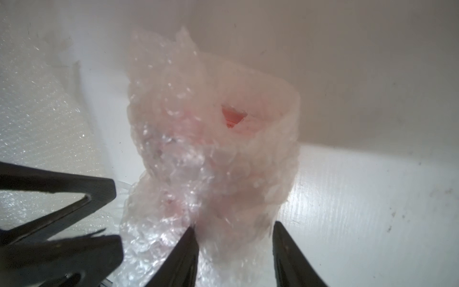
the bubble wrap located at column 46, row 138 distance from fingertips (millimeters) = 368
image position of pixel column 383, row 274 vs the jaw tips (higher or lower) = lower
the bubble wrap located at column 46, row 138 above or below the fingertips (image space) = above
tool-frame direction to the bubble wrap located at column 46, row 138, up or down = down
